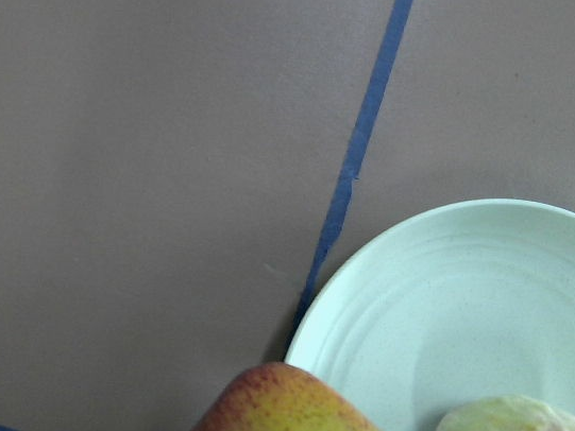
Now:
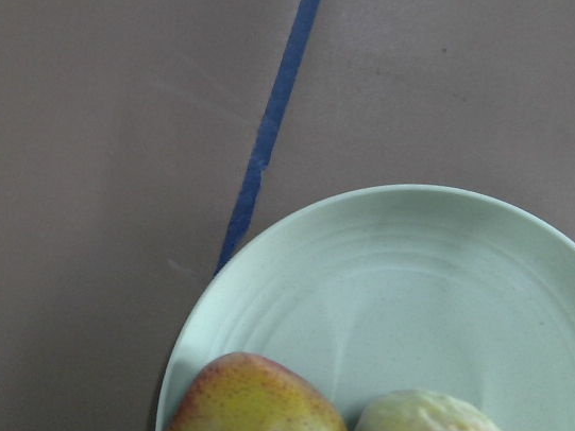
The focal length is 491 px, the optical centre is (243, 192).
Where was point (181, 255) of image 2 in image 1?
[276, 258]
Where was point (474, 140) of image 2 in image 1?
[542, 158]
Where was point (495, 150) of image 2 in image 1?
[560, 168]
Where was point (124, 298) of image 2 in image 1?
[222, 299]
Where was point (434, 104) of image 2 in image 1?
[506, 124]
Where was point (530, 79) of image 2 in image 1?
out of view
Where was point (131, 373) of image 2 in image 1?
[228, 372]
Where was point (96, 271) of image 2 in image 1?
[194, 272]
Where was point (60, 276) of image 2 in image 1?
[158, 277]
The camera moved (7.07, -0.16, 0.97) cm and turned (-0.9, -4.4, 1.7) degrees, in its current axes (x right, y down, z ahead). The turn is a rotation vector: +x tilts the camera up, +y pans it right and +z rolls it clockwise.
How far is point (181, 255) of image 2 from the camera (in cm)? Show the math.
Same point in image 1: (276, 258)
Lens distortion: small
Without the rotation = (276, 258) rotated by (0.9, 4.4, -1.7) degrees = (316, 249)
Disparity in x = 316 - 181 = 135 px
Pixels from centre = 316 - 243 = 73 px
Depth = (focal length × move right - pixels from centre × move ahead) / disparity = (491 × 7.07 - 73 × 0.97) / 135 = (3471.37 - 70.81) / 135 = 3400.56 / 135 = 25.2 cm
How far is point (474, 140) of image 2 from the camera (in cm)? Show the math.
Same point in image 1: (542, 158)
Lens distortion: small
Without the rotation = (542, 158) rotated by (0.9, 4.4, -1.7) degrees = (595, 138)
Disparity in x = 595 - 474 = 121 px
Pixels from centre = 595 - 243 = 352 px
Depth = (focal length × move right - pixels from centre × move ahead) / disparity = (491 × 7.07 - 352 × 0.97) / 121 = (3471.37 - 341.44) / 121 = 3129.93 / 121 = 25.9 cm
